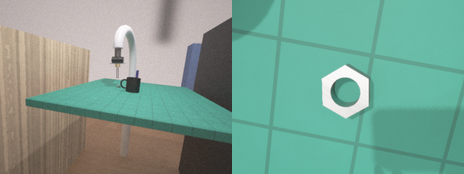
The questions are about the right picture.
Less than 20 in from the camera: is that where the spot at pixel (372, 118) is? yes
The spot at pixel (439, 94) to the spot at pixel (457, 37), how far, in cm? 3.3
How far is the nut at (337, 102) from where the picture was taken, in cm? 15.9
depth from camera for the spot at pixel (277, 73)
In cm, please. 17.2
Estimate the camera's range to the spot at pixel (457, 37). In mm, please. 155
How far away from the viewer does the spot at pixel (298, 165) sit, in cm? 18.0
